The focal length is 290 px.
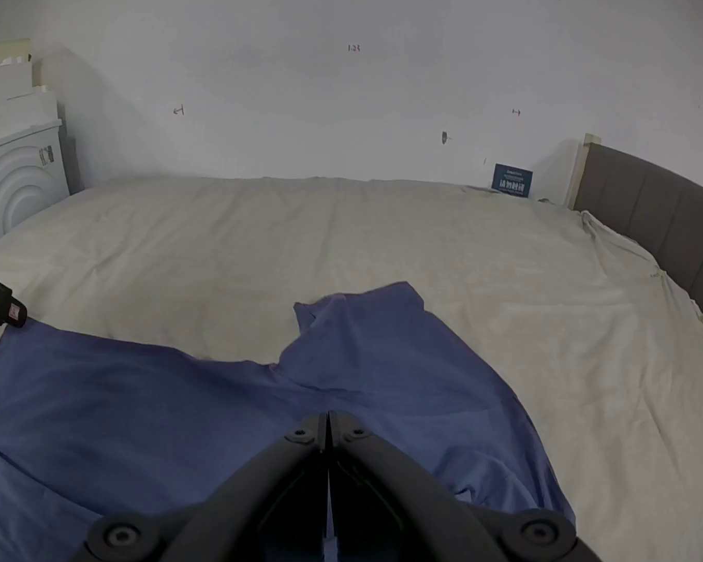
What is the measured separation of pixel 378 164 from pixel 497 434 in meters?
0.958

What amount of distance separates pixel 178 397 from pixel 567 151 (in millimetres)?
1422

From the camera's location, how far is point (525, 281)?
0.438 m

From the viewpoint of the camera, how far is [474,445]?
0.208 meters

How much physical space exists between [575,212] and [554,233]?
39.6 centimetres

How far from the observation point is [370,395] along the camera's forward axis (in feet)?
0.815

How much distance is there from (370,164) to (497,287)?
736 mm

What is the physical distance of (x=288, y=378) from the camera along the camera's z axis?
0.845ft

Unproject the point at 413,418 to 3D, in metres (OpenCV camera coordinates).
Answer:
(0.054, 0.117, 0.232)

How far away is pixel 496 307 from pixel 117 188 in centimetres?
117.3

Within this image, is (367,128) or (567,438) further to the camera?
(367,128)

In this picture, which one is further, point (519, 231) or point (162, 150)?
point (162, 150)

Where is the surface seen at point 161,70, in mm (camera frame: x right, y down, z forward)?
(-703, -808, 768)

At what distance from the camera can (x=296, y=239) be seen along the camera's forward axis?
0.502m

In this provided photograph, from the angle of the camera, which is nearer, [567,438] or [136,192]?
[567,438]

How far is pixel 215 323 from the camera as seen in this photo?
31.0 cm

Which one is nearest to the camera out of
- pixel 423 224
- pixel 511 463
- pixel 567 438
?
pixel 511 463

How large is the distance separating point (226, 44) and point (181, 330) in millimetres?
1023

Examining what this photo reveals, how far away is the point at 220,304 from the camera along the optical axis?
1.109ft

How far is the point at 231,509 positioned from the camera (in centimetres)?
4.8

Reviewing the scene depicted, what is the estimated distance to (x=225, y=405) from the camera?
22.2 cm

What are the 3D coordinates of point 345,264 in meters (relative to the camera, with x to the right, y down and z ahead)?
(-0.010, -0.024, 0.439)

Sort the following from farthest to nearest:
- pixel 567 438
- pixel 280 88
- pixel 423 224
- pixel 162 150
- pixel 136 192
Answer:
pixel 162 150 → pixel 280 88 → pixel 136 192 → pixel 423 224 → pixel 567 438
